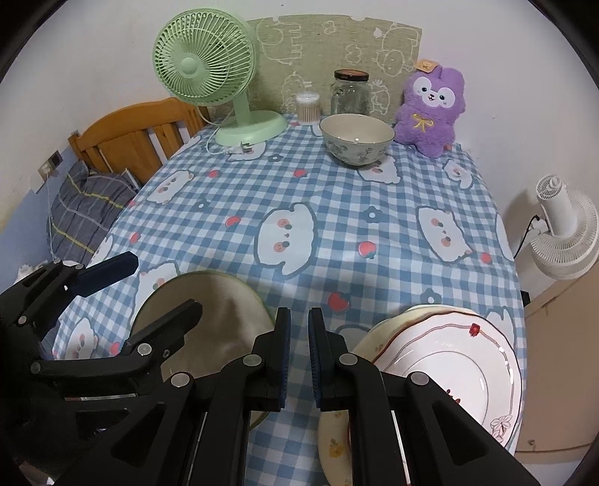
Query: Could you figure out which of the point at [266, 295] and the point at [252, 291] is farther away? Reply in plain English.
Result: Farther: the point at [266, 295]
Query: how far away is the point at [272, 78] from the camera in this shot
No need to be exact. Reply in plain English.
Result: 44 cm from the camera.
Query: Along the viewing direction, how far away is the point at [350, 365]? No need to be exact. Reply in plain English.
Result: Somewhere near 7 cm.
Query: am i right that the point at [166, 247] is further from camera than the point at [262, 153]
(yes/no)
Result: No.
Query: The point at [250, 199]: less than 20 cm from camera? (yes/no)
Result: No.
